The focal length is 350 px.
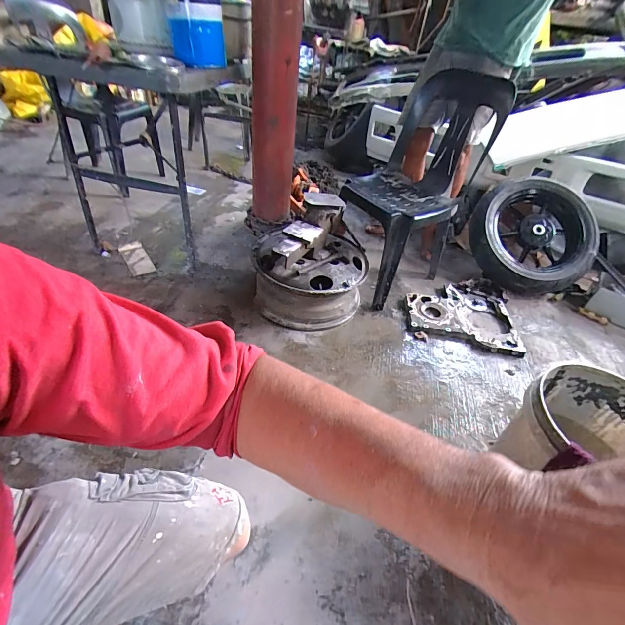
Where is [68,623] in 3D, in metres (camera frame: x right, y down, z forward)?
(-0.288, 0.368, 0.419)

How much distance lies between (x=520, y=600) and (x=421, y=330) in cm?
124.3

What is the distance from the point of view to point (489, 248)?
171.6 cm

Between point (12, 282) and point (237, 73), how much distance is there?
1.705m

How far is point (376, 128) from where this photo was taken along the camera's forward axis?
2487 millimetres

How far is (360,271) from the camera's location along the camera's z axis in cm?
129.6

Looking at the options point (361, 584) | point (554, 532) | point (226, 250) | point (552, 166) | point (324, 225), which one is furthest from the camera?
point (552, 166)

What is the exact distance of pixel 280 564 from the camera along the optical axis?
2.391 ft

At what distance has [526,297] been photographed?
1.686 metres

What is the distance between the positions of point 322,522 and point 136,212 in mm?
1891

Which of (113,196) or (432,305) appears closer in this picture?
(432,305)

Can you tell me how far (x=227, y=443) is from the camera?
0.303 meters

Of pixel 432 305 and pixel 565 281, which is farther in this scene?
pixel 565 281

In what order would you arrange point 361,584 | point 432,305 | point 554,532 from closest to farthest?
point 554,532
point 361,584
point 432,305

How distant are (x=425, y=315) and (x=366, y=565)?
0.915 metres

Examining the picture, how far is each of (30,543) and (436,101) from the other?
182.8 centimetres

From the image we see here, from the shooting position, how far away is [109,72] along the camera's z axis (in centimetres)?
113.5

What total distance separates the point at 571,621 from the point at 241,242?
5.339 feet

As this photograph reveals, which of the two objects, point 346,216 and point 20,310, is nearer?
point 20,310

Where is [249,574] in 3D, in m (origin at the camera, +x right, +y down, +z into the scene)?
(-0.127, 0.525, 0.709)

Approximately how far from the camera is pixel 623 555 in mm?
119

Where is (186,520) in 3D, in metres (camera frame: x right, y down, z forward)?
(-0.186, 0.306, 0.522)

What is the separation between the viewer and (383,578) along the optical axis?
0.731 metres
